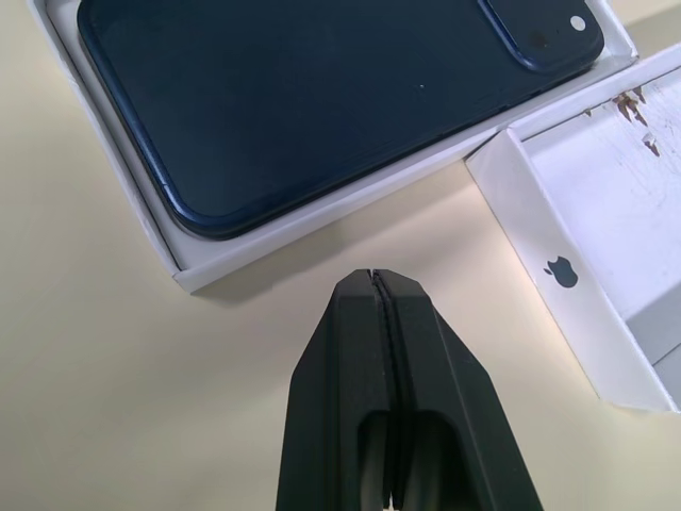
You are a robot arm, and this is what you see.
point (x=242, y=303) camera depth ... 12.0 cm.
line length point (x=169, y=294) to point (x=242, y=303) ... 2.0 cm.
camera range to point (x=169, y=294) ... 11.7 cm.
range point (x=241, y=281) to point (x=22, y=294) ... 5.8 cm.
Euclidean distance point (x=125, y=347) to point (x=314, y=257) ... 5.8 cm.
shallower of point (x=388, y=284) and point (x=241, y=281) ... Point (x=388, y=284).
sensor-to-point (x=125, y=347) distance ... 11.3 cm.
